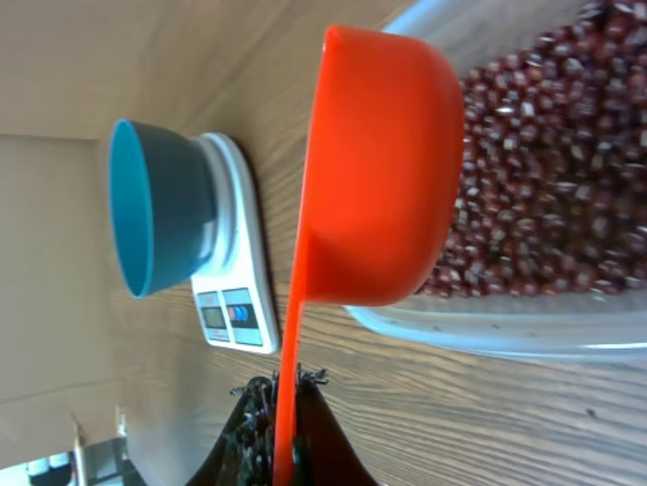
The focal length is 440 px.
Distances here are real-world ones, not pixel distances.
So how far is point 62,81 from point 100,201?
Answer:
Approximately 40.0 cm
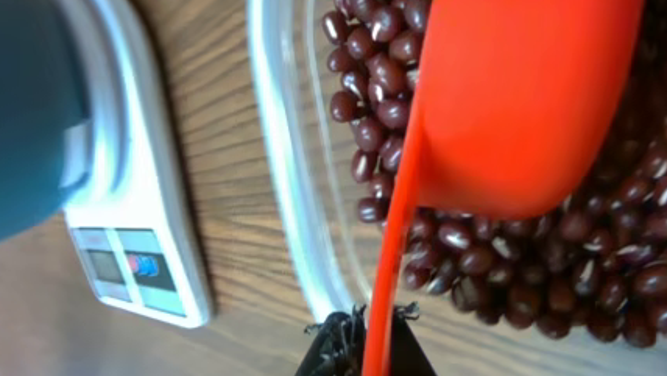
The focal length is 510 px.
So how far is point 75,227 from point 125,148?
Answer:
Approximately 12.9 cm
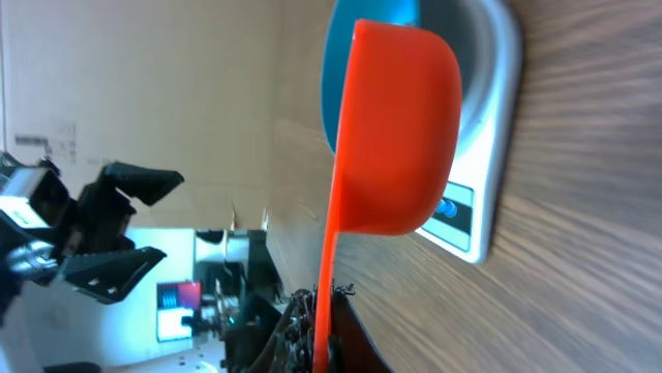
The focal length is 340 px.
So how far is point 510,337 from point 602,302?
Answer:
Approximately 7.5 cm
